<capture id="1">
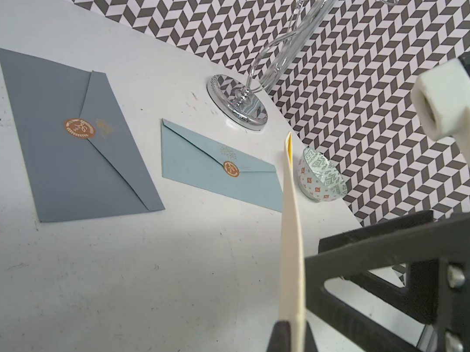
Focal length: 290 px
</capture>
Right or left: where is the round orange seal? left
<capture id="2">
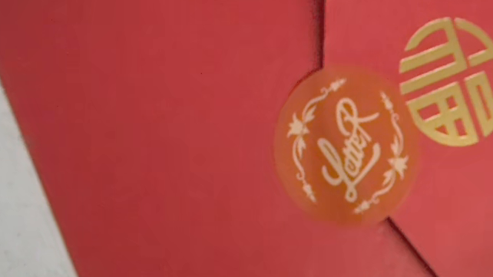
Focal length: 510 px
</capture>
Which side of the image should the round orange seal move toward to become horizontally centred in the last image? left
